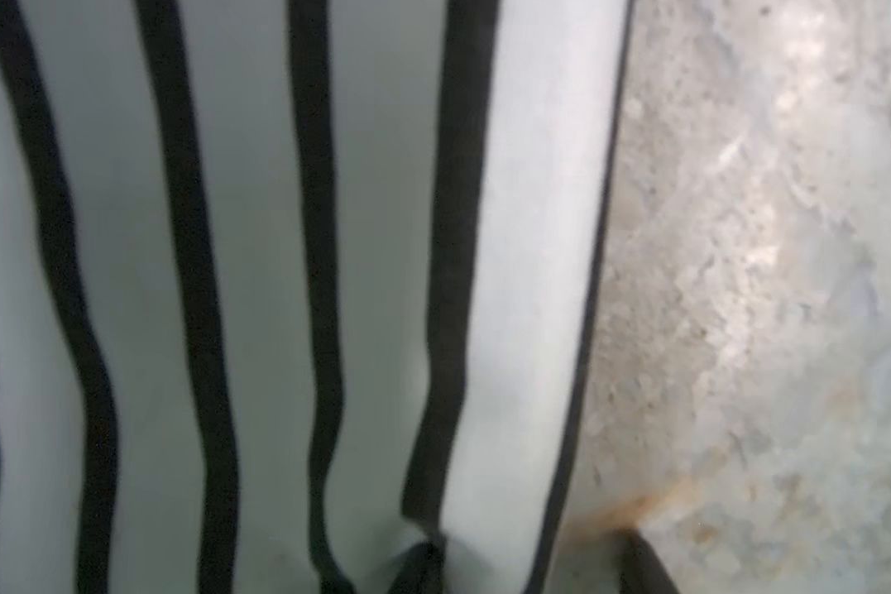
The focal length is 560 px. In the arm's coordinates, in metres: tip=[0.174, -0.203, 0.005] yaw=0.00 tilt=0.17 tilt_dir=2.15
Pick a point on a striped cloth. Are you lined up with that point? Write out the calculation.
Striped cloth: at (45, 245)
Where the gripper would land: (519, 563)
Error right in the image ≈ -0.067 m
Error up in the image ≈ 0.052 m
Image right, in the arm's axes = (cos(yaw), sin(yaw)) = (cos(0.00), sin(0.00)) = (1.000, 0.000)
Image up, in the arm's axes = (-sin(yaw), cos(yaw)) = (0.000, 1.000)
Move = error right × image right + error up × image up = -0.067 × (1.000, 0.000) + 0.052 × (0.000, 1.000) = (-0.067, 0.052) m
Goal = tip + move = (0.174, -0.203) + (-0.067, 0.052) = (0.107, -0.151) m
Length of the move = √((-0.067)² + 0.052²) = 0.085 m
Lined up (within 0.02 m)? 0.085 ≥ 0.02, so no
